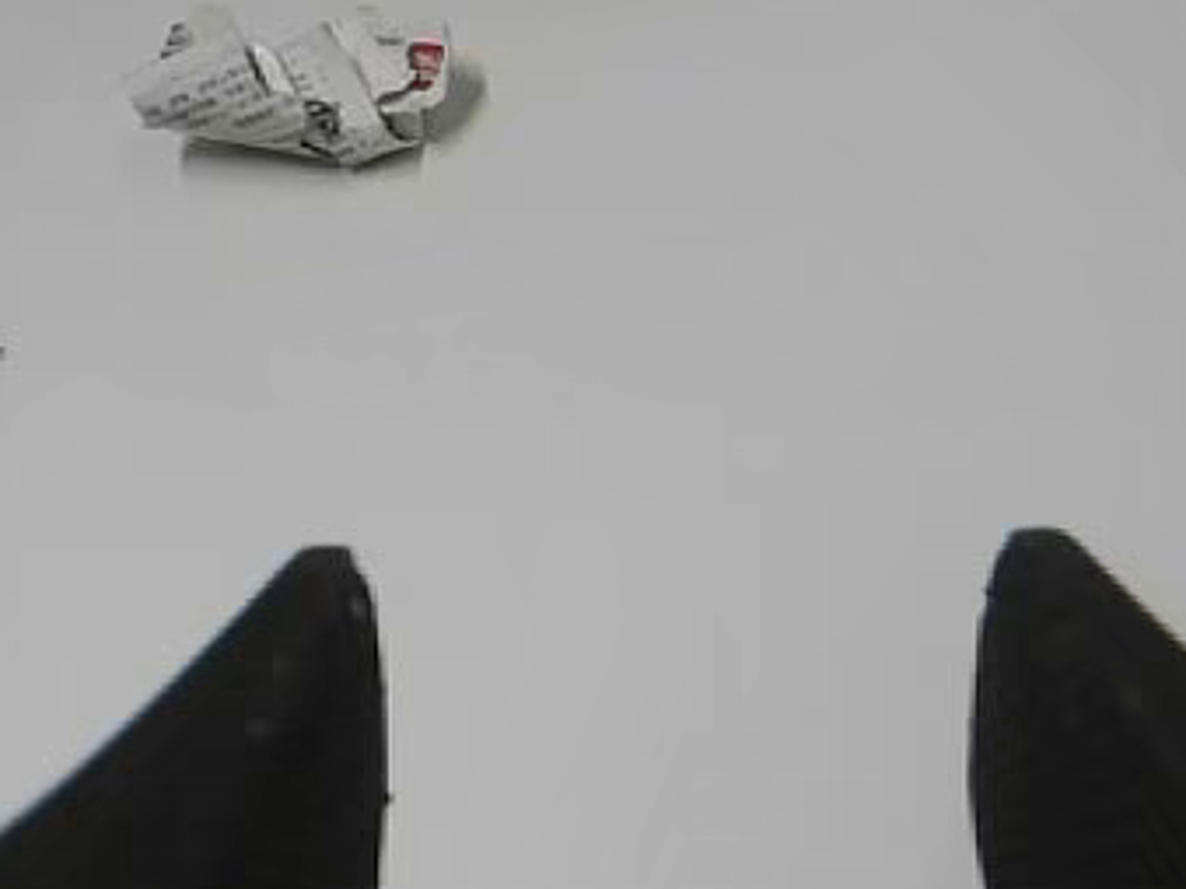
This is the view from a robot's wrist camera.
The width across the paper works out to 0.03 meters.
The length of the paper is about 0.08 meters.
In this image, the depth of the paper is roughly 0.43 meters.
